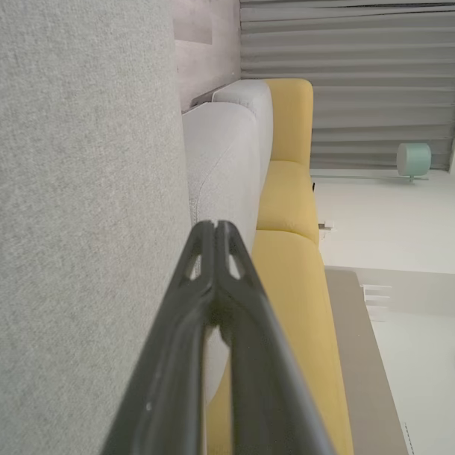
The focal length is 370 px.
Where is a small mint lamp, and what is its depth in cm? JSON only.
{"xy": [413, 160], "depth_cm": 309.6}
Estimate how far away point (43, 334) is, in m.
0.156
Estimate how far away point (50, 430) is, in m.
0.162
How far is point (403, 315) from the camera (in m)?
2.005
